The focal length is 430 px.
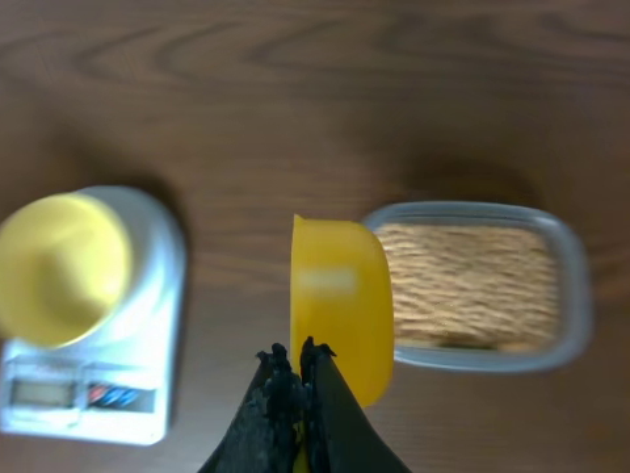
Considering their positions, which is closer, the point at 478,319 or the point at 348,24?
the point at 478,319

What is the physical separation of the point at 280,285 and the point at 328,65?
233 mm

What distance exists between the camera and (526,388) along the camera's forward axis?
0.366 m

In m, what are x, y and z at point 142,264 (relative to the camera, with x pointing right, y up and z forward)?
(-0.149, -0.024, 0.357)

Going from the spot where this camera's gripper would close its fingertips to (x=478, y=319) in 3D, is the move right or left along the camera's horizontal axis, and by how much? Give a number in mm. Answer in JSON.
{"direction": "right", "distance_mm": 128}

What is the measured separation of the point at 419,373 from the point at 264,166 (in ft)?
0.777

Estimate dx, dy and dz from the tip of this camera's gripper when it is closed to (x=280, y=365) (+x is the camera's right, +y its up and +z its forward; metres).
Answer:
(0.000, 0.006, -0.003)

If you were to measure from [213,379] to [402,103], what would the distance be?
0.318m

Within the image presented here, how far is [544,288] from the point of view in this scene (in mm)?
331

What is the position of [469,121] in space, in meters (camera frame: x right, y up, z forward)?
(0.148, 0.111, 0.423)

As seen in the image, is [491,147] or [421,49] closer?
[491,147]

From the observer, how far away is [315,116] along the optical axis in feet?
1.405

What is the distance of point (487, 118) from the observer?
42.3 centimetres

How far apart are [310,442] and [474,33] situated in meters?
0.479

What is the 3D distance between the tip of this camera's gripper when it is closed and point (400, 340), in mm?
242

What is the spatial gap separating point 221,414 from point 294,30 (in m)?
0.390

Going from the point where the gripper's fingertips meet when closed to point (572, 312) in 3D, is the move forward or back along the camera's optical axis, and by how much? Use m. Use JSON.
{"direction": "forward", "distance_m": 0.216}

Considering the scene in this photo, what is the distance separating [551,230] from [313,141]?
0.220 m

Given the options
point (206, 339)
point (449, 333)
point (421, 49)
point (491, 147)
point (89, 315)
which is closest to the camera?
point (449, 333)

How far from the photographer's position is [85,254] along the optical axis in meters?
0.358

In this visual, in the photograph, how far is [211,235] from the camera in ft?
1.321

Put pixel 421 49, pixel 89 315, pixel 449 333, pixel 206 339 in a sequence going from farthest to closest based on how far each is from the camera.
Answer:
pixel 421 49 > pixel 206 339 > pixel 89 315 > pixel 449 333

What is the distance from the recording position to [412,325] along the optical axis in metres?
0.326

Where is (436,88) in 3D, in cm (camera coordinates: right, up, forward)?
(12.0, 14.7, 43.2)

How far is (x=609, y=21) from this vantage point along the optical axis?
0.444m

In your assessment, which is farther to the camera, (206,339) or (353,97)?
(353,97)

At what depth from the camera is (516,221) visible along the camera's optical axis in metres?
0.333
